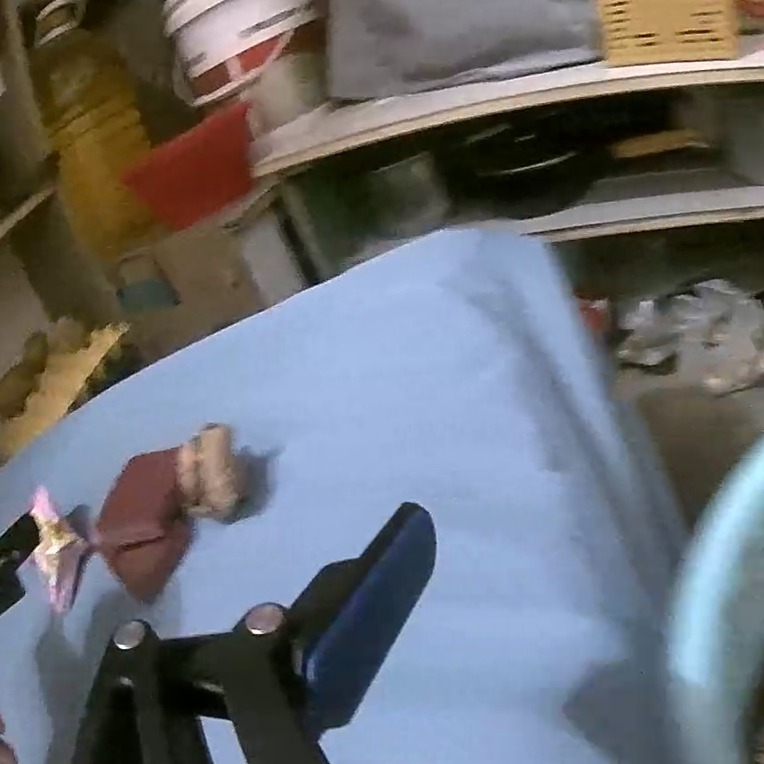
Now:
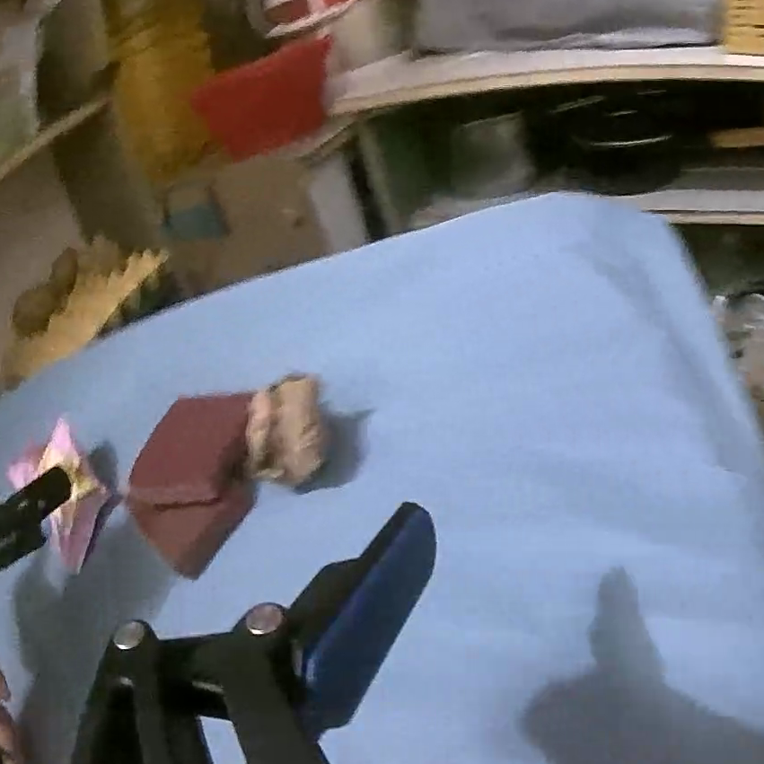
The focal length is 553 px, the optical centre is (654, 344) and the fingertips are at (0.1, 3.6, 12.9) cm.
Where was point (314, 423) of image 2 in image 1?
[228, 464]
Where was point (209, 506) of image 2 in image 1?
[159, 542]
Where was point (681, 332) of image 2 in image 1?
[547, 348]
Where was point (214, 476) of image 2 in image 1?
[160, 517]
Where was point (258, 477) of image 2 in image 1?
[192, 514]
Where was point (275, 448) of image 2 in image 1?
[201, 488]
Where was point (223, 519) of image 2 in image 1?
[170, 552]
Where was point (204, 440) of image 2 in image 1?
[152, 488]
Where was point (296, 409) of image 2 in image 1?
[213, 454]
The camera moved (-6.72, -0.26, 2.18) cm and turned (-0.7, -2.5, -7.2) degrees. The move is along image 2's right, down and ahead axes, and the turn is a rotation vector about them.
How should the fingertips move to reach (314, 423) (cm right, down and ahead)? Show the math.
Same point in image 1: (228, 464)
Lens distortion: too large to triangulate
Depth by eye ≈ 20.3 cm
Right of the camera ≈ -14.6 cm
Down from the camera ≈ 3.4 cm
From the fingertips = (right, down, depth) - fingertips = (-14.6, 3.4, 20.3) - (0.1, 3.6, 12.9) = (-14.7, -0.2, 7.4) cm
Between the fingers? no
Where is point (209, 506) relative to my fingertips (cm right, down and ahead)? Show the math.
Same point in image 1: (159, 542)
Lens distortion: too large to triangulate
Depth by eye ≈ 18.4 cm
Right of the camera ≈ -20.4 cm
Down from the camera ≈ 7.5 cm
From the fingertips = (right, down, depth) - fingertips = (-20.4, 7.5, 18.4) - (0.1, 3.6, 12.9) = (-20.5, 3.9, 5.5) cm
Between the fingers? no
